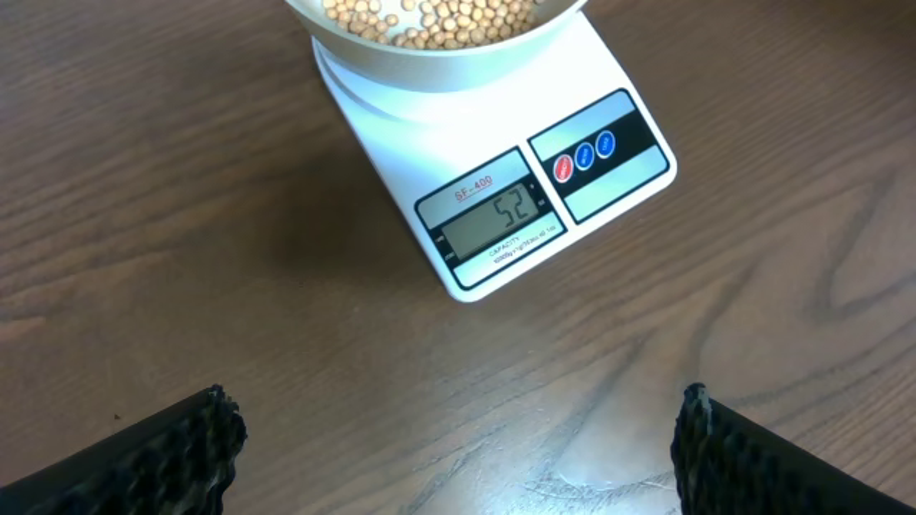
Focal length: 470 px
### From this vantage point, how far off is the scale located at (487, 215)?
252 mm.

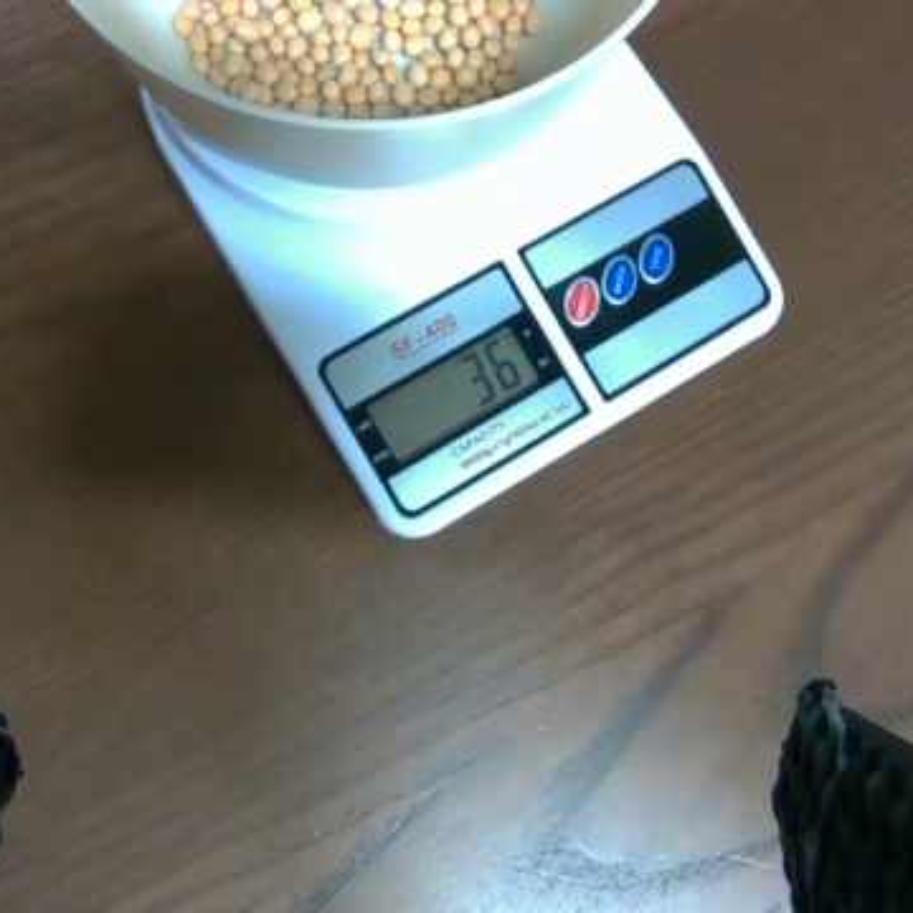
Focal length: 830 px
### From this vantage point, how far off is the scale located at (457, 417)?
252 mm.

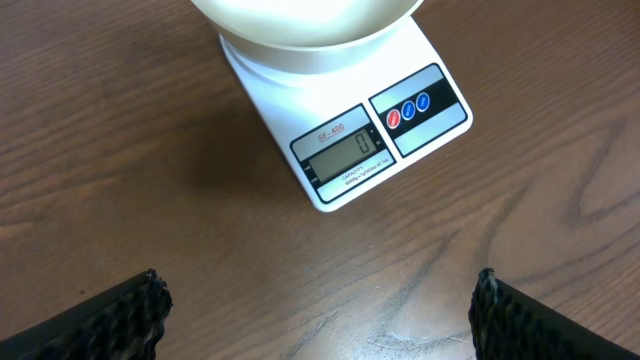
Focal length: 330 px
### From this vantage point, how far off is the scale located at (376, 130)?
257 mm.

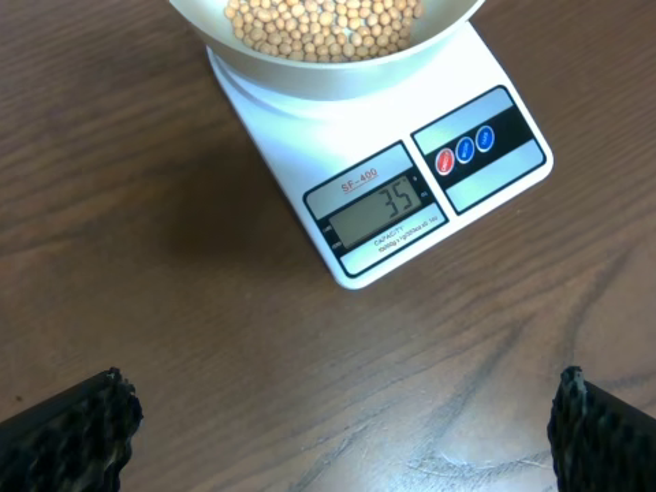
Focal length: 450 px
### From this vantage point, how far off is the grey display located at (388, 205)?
254 mm.

